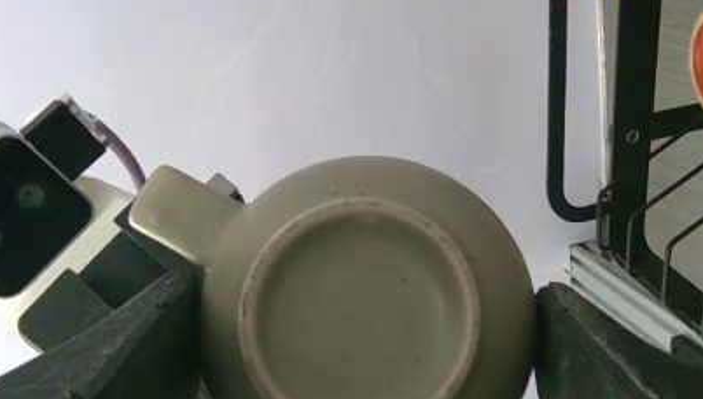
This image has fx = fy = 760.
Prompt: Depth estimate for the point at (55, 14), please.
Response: About 71.1 cm

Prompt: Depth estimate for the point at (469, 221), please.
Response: About 12.4 cm

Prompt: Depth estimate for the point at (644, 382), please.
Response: About 8.7 cm

